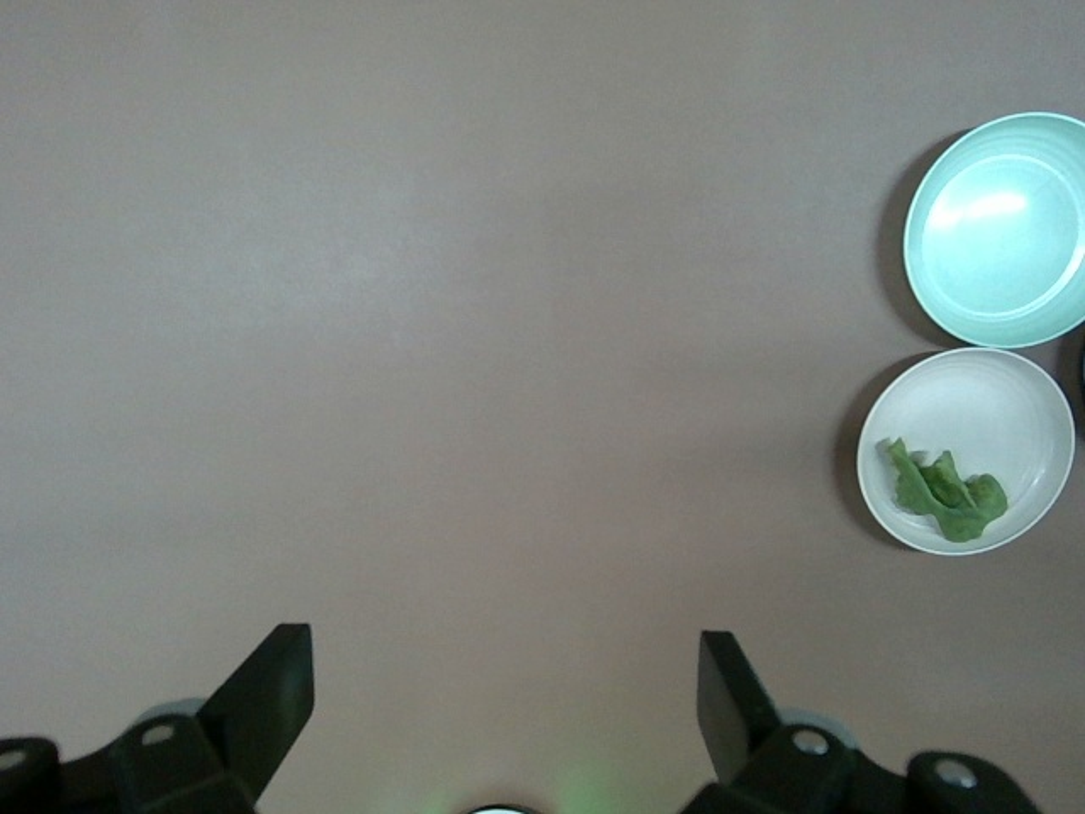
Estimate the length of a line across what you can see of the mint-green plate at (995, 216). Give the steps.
Real size ≈ 19.2 cm
Edge pixels: (994, 121), (994, 346)
Size in pixels = 346 - 121 = 225 px
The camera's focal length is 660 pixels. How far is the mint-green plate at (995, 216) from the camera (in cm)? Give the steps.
Distance = focal length × real size / size in pixels = 660 × 19.2 / 225 = 56.3 cm
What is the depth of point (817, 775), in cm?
9.7
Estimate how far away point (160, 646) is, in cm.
67.7
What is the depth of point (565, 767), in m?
0.695
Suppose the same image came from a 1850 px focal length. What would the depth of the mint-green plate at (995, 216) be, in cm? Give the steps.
Distance = focal length × real size / size in pixels = 1850 × 19.2 / 225 = 157.9 cm
